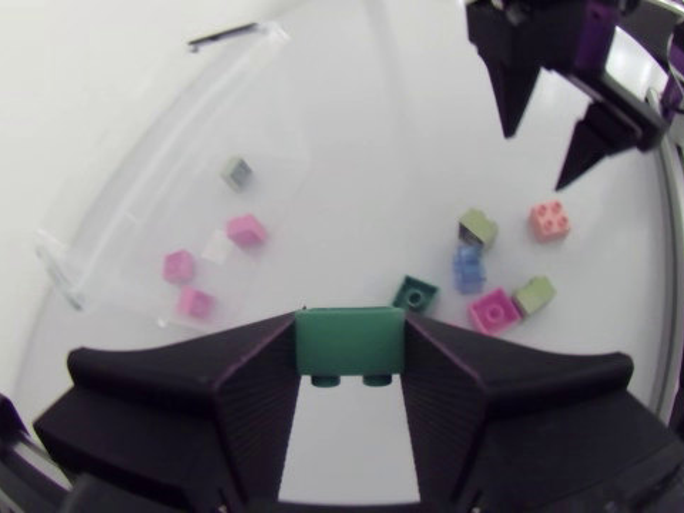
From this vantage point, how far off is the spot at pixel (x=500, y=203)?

The camera sees the spot at pixel (x=500, y=203) at a depth of 29 centimetres.

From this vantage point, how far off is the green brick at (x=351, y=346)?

The camera sees the green brick at (x=351, y=346) at a depth of 10 centimetres.

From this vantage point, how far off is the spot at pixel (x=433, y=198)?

The camera sees the spot at pixel (x=433, y=198) at a depth of 31 centimetres.

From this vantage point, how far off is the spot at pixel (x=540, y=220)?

The camera sees the spot at pixel (x=540, y=220) at a depth of 25 centimetres.

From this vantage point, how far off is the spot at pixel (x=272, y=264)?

The camera sees the spot at pixel (x=272, y=264) at a depth of 33 centimetres.

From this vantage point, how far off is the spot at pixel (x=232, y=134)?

The camera sees the spot at pixel (x=232, y=134) at a depth of 24 centimetres.

